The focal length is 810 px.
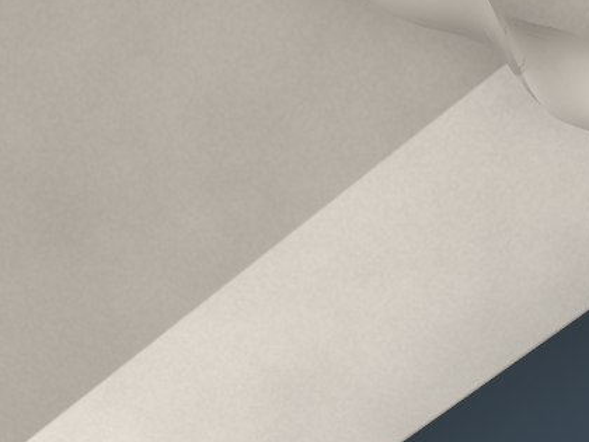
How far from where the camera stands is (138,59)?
4.80 inches

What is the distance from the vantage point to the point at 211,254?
0.427 ft

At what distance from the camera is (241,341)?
134 mm

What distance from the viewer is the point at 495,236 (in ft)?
0.414

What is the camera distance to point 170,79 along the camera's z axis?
12.2 centimetres

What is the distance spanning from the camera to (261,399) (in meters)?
0.137

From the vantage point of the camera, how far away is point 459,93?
120 millimetres

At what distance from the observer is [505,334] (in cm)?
13.1

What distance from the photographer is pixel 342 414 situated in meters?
0.137
